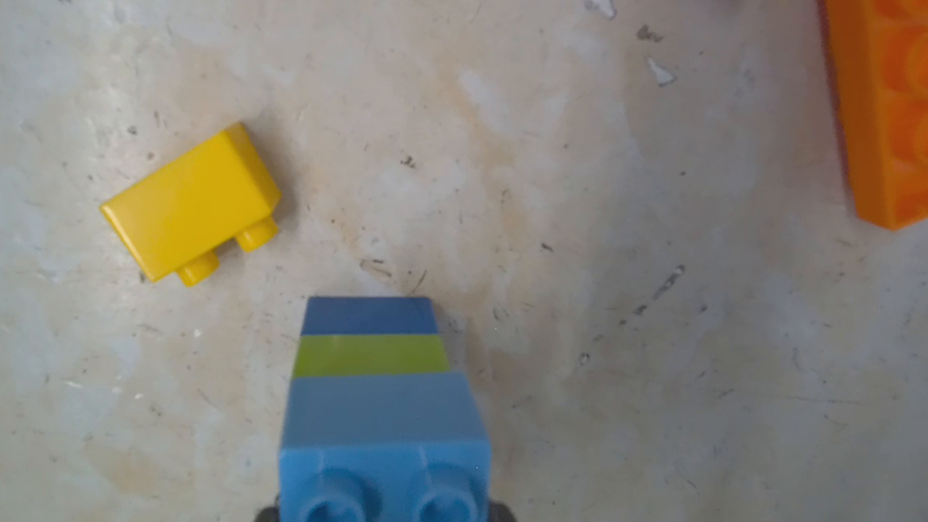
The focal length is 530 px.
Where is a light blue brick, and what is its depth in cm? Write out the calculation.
Pixel: (384, 439)
Opposite edges: (280, 516), (485, 516)
Apparent size = 485 − 280 = 205 px
Real size ≈ 3.1 cm
Depth = focal length × real size ÷ apparent size = 530 × 3.1 ÷ 205 = 8.0 cm
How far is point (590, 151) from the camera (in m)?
0.128
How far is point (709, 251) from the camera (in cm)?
13.6
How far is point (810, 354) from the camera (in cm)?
14.5
